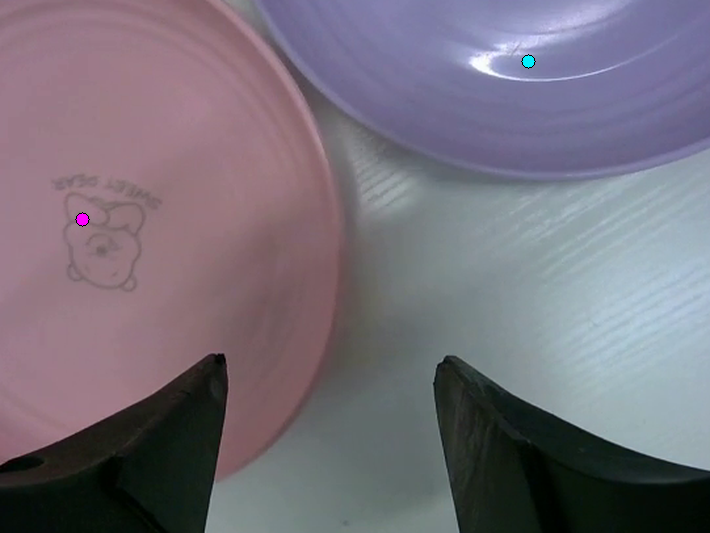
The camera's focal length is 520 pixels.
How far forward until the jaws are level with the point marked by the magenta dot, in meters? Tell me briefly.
Roughly 0.073 m.

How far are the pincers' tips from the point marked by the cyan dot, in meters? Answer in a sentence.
That's about 0.116 m.

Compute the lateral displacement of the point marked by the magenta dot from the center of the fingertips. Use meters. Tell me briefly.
Should be 0.098 m to the left.

